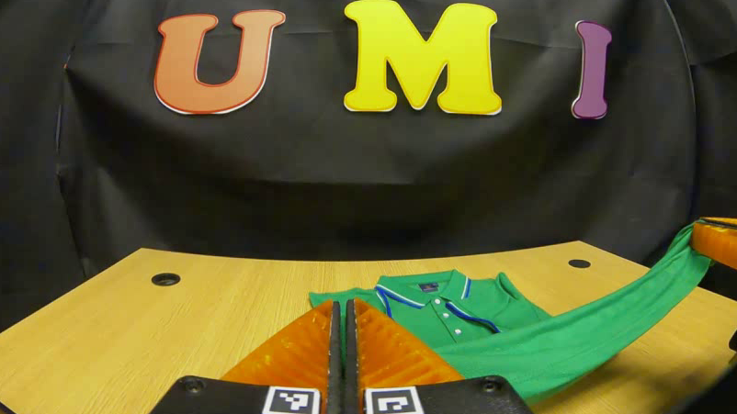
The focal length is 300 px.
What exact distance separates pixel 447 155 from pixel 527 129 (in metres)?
0.214

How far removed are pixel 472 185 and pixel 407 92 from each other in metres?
0.268

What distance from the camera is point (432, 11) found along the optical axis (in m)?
0.510

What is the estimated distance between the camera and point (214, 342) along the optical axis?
11.36 inches

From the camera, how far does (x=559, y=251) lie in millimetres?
637

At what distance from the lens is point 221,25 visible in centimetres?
48.2

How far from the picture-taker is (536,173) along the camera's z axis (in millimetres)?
623

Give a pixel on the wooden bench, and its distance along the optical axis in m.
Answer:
(128,344), 0.226 m

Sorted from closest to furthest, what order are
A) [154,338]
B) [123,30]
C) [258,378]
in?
[258,378]
[154,338]
[123,30]

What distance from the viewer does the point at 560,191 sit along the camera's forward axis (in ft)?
2.099

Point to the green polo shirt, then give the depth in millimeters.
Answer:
(476, 311), 391 millimeters

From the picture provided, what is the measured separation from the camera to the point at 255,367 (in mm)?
81

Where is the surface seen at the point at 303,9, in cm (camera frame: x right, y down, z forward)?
(-13.5, -48.9, 49.7)

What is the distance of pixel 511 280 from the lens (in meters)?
0.503

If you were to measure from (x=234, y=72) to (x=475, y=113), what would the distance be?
0.527 m

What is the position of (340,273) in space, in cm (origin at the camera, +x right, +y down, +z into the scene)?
(-5.3, 14.8, 56.1)

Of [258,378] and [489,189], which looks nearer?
[258,378]

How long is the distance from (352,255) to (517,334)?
41.0 cm

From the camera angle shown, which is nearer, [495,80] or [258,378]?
[258,378]
